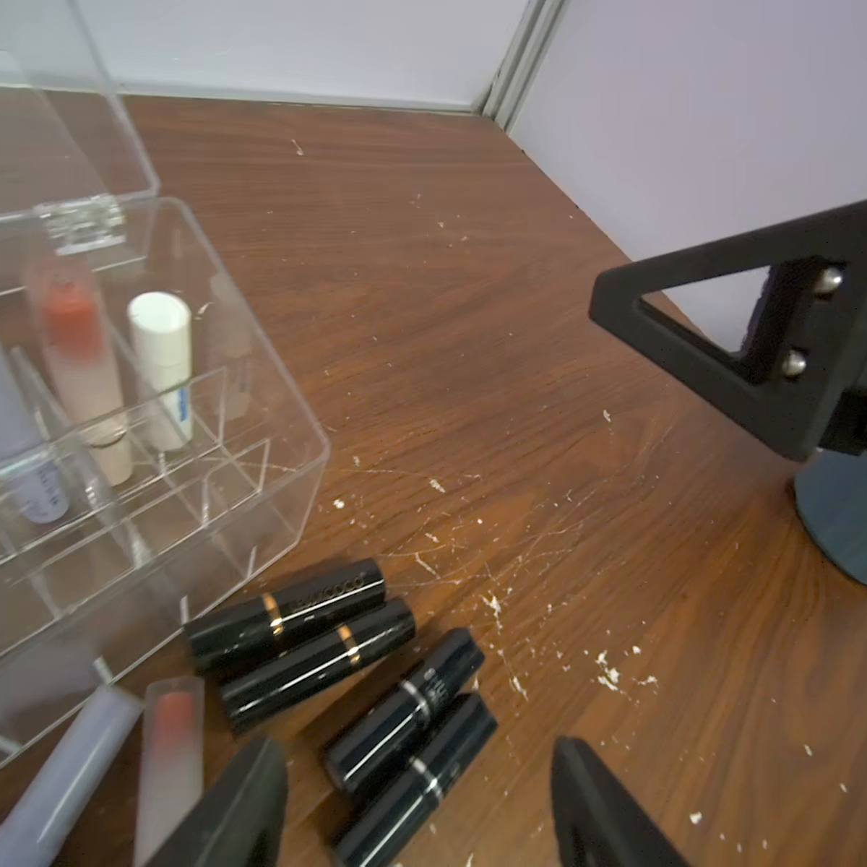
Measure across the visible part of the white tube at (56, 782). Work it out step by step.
True size ~ 1.6 cm
Edge pixels: (40, 771), (85, 803)
Apparent size = sqrt((85 - 40)**2 + (803 - 771)**2) = 55 px
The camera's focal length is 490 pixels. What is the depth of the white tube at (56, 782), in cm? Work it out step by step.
Depth = focal length * true size / apparent size = 490 * 1.6 / 55 = 14.3 cm
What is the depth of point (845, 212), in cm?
12.7
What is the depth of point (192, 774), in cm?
15.7
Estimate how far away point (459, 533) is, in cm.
26.1
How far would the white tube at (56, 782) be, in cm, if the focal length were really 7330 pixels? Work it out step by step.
Depth = focal length * true size / apparent size = 7330 * 1.6 / 55 = 213.2 cm
